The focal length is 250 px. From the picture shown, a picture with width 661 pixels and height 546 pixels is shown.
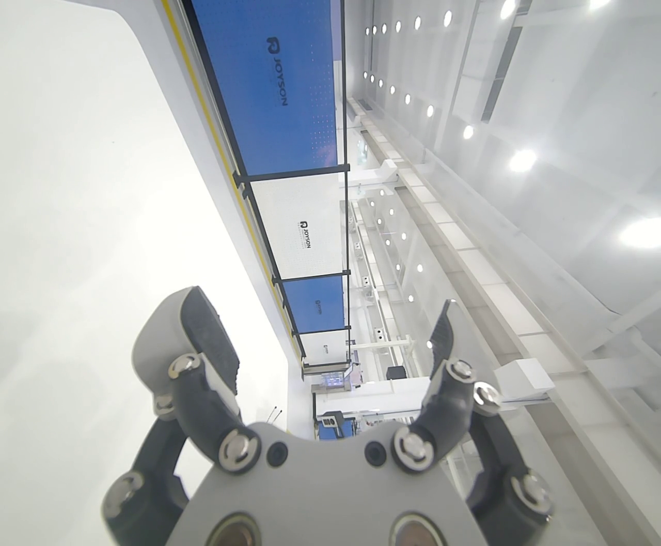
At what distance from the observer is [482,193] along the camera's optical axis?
171.34 inches

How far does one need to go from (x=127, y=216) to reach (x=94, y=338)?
13.1cm

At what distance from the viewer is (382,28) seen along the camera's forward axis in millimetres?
6826

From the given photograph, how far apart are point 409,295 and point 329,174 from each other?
190.62 inches

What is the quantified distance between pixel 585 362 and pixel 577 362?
0.278ft

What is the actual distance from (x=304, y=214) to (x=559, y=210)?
3.462 metres

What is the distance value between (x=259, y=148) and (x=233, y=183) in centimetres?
38.6

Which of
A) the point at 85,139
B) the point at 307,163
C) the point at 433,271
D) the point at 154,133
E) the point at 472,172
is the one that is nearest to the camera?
the point at 85,139

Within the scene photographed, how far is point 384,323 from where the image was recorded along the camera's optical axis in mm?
6089

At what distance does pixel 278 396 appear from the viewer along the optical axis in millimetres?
804

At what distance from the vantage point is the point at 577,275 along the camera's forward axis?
2.954 meters

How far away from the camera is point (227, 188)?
196.0 cm

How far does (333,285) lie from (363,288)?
3.660 meters

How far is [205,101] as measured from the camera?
1.712 metres

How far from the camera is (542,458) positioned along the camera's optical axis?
2917 millimetres

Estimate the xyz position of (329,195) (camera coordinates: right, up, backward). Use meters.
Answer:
(0.029, 0.889, -2.224)

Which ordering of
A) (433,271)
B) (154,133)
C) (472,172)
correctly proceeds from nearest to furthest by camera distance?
(154,133) → (472,172) → (433,271)

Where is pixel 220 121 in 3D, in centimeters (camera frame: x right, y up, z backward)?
(-87.8, 138.8, -191.8)

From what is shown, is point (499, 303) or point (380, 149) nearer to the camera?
point (499, 303)

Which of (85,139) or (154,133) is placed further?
(154,133)

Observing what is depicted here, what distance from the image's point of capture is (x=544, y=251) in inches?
131.62

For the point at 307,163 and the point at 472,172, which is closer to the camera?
the point at 307,163

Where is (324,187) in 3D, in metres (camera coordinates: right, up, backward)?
(-0.020, 0.943, -2.165)
